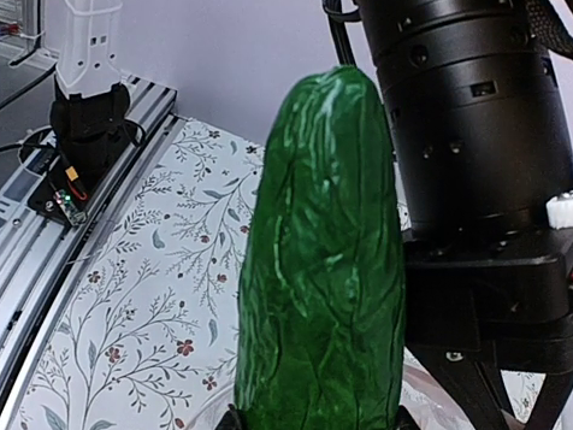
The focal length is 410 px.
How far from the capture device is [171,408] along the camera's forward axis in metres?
0.36

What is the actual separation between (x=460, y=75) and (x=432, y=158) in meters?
0.02

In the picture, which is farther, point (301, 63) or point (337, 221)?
point (301, 63)

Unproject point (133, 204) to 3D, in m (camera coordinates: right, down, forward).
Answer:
(-0.196, -0.014, 0.499)

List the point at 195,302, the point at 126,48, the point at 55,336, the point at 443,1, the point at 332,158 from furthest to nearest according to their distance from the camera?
the point at 126,48, the point at 195,302, the point at 55,336, the point at 443,1, the point at 332,158

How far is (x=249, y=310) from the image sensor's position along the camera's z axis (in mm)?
79

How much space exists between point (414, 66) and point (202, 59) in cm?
58.5

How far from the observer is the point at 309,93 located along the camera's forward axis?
0.07 metres

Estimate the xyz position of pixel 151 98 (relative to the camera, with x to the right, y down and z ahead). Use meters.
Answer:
(-0.226, -0.192, 0.638)

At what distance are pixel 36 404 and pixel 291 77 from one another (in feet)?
1.82

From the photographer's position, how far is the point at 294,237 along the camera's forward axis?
0.236ft

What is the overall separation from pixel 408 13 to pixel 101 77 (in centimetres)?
36.4

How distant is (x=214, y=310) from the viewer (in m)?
0.45

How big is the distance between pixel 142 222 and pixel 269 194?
448 mm

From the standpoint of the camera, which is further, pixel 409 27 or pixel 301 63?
pixel 301 63

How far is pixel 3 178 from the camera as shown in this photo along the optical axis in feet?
1.48

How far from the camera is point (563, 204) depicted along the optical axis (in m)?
0.09

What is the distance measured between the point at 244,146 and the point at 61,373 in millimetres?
422

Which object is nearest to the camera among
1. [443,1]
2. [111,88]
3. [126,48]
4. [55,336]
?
[443,1]

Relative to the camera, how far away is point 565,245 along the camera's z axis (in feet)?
0.25

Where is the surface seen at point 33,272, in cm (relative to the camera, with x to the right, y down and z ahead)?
(-28.4, 6.4, 39.6)

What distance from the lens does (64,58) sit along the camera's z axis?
1.150ft

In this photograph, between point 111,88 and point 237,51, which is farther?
point 237,51
